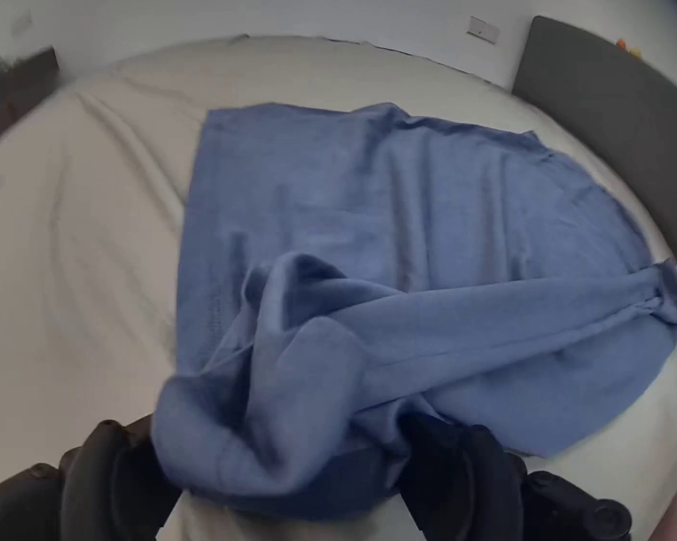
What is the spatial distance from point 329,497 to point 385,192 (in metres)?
0.192

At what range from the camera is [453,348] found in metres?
0.147

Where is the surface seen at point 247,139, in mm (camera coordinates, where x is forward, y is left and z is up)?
(218, 76, 118)

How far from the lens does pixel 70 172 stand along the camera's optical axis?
17.4 cm

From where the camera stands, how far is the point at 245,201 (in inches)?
6.45

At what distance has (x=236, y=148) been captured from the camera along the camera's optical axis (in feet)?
0.676

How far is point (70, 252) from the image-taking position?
120mm

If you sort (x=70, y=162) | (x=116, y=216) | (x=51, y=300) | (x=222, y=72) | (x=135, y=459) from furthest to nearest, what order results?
1. (x=222, y=72)
2. (x=70, y=162)
3. (x=116, y=216)
4. (x=51, y=300)
5. (x=135, y=459)

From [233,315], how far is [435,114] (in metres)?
0.396

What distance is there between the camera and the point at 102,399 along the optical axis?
0.079 meters

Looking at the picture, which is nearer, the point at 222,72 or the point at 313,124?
the point at 313,124

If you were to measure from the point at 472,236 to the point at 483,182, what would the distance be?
0.290ft

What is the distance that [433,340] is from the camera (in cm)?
14.6

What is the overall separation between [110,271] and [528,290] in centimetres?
27.6

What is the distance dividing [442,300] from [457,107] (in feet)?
1.446

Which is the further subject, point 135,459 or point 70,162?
point 70,162

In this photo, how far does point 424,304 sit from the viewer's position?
0.499ft

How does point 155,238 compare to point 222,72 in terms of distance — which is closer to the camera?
point 155,238

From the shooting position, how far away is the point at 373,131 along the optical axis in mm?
250

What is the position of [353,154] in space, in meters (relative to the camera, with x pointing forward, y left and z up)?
(0.220, -0.015, 0.098)

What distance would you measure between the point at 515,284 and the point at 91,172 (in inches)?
14.49

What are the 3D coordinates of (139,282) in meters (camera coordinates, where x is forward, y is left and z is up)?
(0.117, 0.102, -0.005)

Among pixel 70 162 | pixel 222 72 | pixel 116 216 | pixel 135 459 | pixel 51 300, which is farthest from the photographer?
pixel 222 72
